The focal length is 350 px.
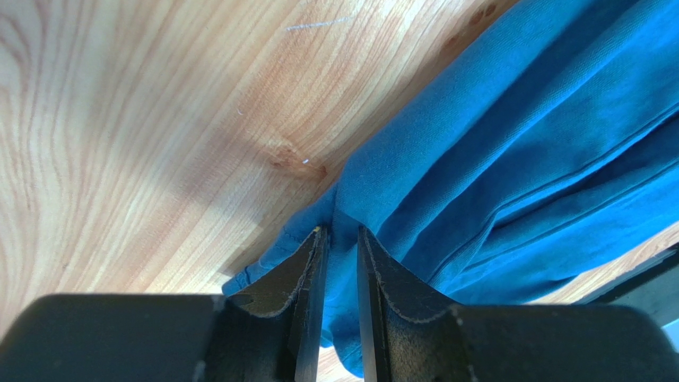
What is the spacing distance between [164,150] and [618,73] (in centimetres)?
17.7

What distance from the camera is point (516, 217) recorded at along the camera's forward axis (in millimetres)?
174

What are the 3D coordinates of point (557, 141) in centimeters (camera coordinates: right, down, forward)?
(9.2, -2.3, 14.7)

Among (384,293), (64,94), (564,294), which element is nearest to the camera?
(384,293)

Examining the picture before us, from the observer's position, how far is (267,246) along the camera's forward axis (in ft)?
0.569

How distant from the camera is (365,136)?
144 mm

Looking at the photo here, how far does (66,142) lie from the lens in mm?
120

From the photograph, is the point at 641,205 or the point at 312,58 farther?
the point at 641,205

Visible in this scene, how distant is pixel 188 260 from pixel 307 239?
0.259 ft

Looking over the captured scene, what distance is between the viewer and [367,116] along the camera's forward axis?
0.138m

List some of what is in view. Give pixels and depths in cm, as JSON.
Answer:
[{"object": "blue cloth", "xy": [494, 144], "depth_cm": 13.5}]

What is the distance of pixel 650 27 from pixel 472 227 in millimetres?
98

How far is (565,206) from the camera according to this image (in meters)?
0.168

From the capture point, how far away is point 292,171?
0.485 ft

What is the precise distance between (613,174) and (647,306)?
0.836 feet

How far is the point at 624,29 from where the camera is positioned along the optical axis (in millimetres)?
115

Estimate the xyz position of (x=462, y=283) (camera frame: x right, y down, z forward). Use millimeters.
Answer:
(69, 52, 201)

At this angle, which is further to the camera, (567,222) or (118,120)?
(567,222)
